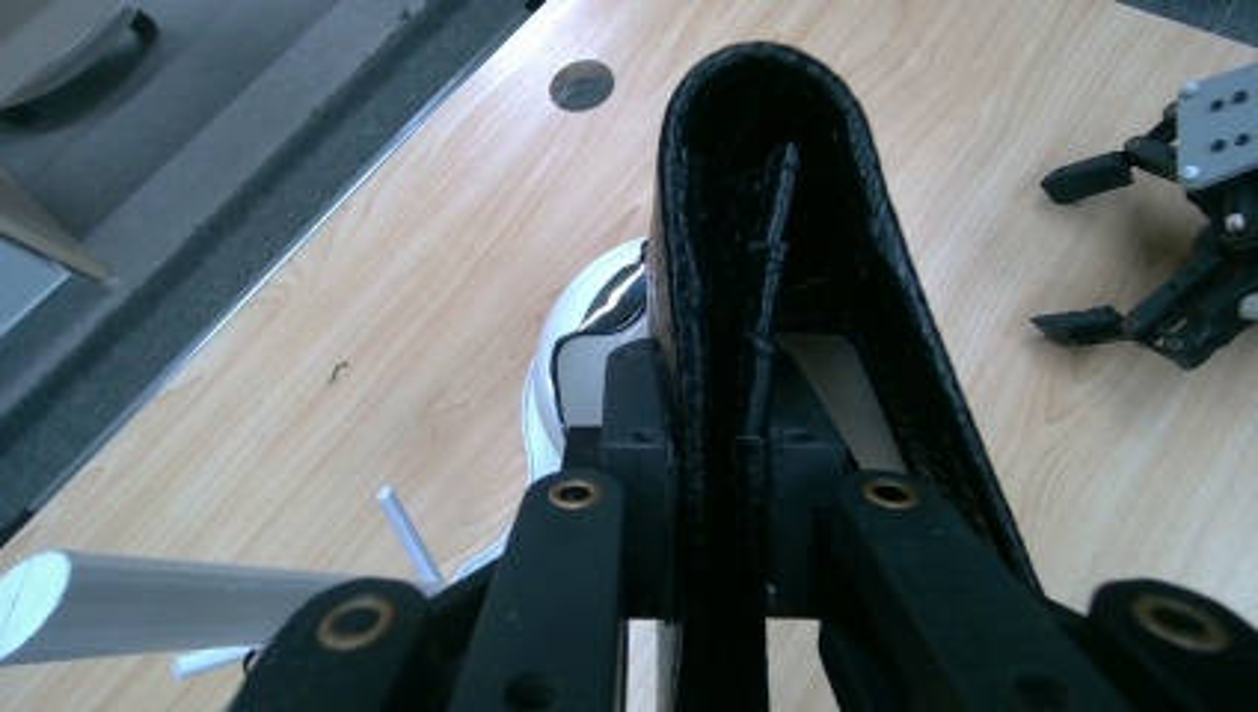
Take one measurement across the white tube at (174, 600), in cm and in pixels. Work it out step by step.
Actual span ≈ 2.0 cm
Edge pixels: (171, 560), (178, 649)
Span in pixels = √((178 − 171)² + (649 − 560)²) = 89 px
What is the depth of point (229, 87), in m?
1.386
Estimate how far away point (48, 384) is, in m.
1.177
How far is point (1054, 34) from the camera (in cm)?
43.3
